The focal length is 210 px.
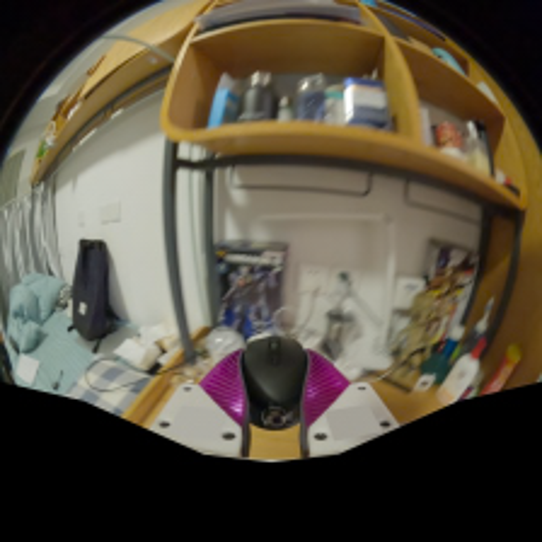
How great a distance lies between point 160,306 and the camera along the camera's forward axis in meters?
0.805

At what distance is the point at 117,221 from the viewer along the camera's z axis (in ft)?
2.364

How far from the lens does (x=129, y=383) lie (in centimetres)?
43.7

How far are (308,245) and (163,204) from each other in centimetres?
38.8

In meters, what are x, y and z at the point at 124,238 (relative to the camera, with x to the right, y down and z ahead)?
(-0.628, -0.137, 0.738)

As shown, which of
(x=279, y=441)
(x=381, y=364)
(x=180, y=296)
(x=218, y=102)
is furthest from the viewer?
(x=381, y=364)

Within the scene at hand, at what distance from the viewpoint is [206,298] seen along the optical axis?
0.668 m

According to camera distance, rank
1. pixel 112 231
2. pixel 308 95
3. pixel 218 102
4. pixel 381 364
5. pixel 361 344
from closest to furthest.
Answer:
1. pixel 308 95
2. pixel 218 102
3. pixel 381 364
4. pixel 361 344
5. pixel 112 231

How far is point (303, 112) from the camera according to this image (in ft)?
0.928

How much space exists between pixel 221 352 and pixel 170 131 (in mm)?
499

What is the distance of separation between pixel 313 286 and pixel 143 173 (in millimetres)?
730

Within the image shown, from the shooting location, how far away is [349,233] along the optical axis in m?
0.543

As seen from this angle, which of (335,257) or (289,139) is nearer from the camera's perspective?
(289,139)

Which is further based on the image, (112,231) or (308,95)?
(112,231)

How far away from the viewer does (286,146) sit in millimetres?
330

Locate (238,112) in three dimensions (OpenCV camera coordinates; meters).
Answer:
(-0.057, -0.273, 0.287)

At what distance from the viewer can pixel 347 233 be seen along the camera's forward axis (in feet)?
1.788

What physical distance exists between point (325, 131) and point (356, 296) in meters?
0.478

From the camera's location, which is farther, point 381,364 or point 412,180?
point 381,364

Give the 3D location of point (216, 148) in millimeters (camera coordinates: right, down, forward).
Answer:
(-108, -239, 357)

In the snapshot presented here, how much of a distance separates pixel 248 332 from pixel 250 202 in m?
0.384

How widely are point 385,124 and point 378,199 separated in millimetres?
291

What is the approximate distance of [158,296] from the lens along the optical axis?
0.789 meters
